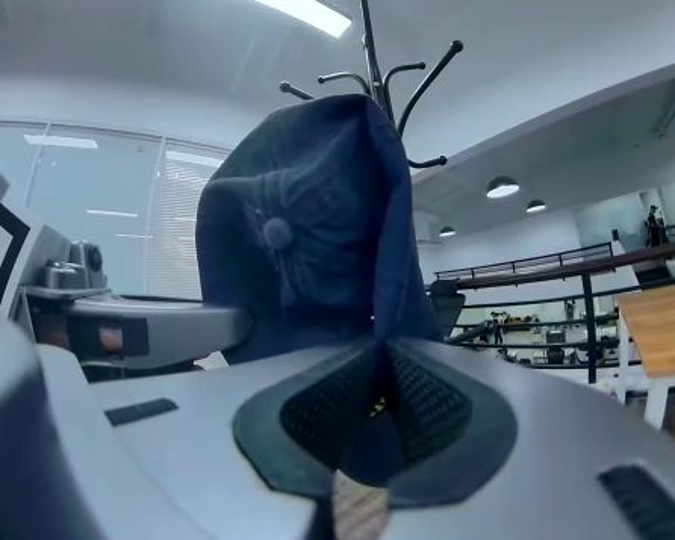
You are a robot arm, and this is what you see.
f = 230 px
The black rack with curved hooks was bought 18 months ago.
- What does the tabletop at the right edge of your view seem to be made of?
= Wood
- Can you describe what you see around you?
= I'm in a bright indoor space with pale walls, and a dark blue fabric item is right in front of my gripper. Behind it stands a black rack with curved hooks, with windows on the left. On the right there are railings, hanging lamps and part of a table.
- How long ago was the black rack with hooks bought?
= 18 months ago
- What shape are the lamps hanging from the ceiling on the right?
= Dome-shaped
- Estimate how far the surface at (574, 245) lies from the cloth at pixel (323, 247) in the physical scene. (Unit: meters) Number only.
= 5.23
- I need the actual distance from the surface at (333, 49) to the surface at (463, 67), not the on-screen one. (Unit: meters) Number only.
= 1.25
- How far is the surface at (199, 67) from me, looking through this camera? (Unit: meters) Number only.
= 1.48
